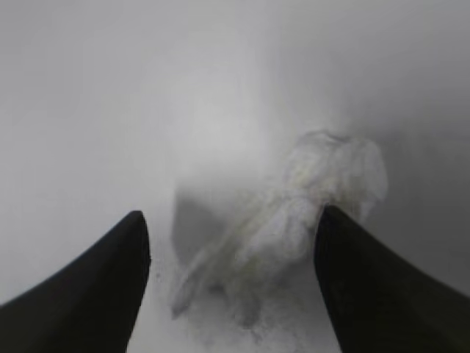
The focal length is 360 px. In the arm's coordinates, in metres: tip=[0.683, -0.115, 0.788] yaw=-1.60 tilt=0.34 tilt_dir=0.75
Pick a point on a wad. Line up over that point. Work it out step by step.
Wad: pixel (294, 220)
Spot straight below the gripper: (236, 232)
Gap right in the picture ≈ 0.020 m
Gap up in the picture ≈ 0.007 m
Picture right, in the arm's axes = (cos(yaw), sin(yaw)) = (cos(-1.60), sin(-1.60)) = (-0.029, -1.000)
Picture up, in the arm's axes = (-sin(yaw), cos(yaw)) = (1.000, -0.029)
Move = gap right · picture right + gap up · picture up = 0.020 · (-0.029, -1.000) + 0.007 · (1.000, -0.029) = (0.006, -0.020) m
Goal = tip + move = (0.683, -0.115) + (0.006, -0.020) = (0.689, -0.135) m
Length of the move = √(0.006² + (-0.020)²) = 0.021 m
Lined up already (within 0.02 m)? 0.021 ≥ 0.02, so no
